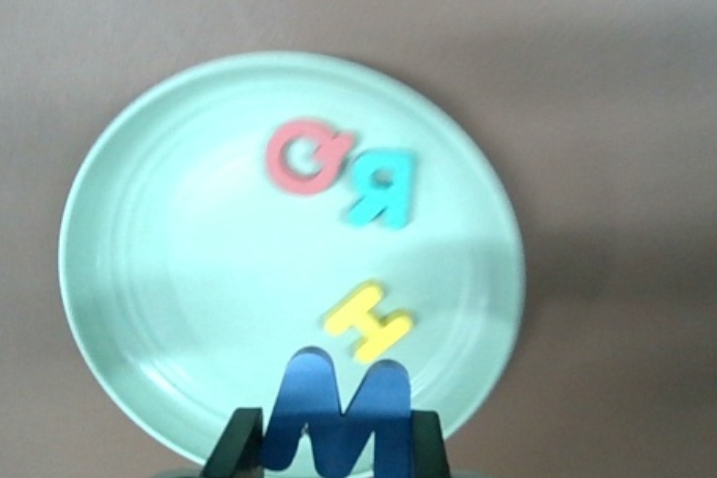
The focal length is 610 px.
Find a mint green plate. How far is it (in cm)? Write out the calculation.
Location: (202, 272)
Edges: (61, 275), (516, 226)
Span in pixels = sqrt((516 - 61)^2 + (275 - 226)^2) = 458 px
Actual span ≈ 19.4 cm
Depth = focal length * actual span / span in pixels = 610 * 19.4 / 458 = 25.8 cm
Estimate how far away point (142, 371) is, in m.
0.29
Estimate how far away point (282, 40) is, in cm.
25.5
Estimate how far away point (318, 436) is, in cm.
14.5
